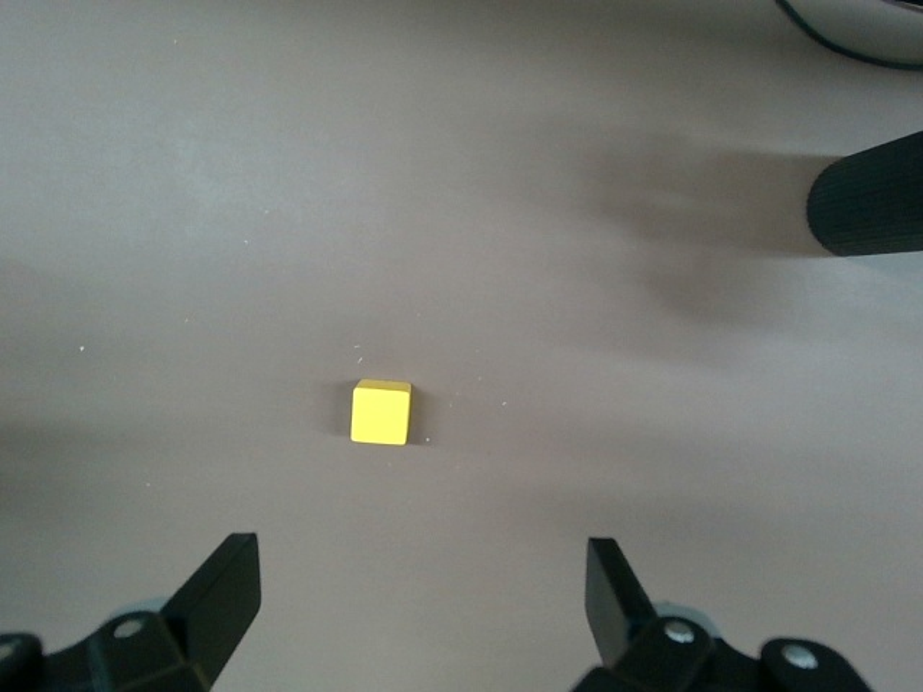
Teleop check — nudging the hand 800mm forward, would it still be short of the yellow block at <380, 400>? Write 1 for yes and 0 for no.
0
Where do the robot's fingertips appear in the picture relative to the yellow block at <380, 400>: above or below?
Below
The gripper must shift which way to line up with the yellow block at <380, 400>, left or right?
Left
